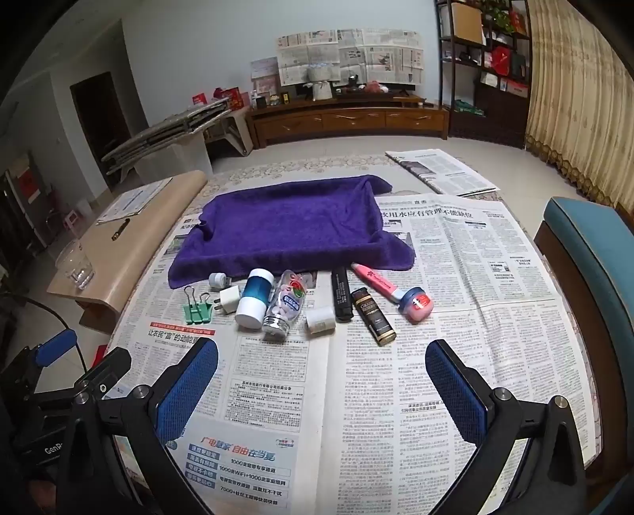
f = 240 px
camera depth of the surface at 260,102 (inches): 70.5
range to the surface at 215,119 (inches): 52.9
the surface at 200,362 camera distance (inches): 3.5
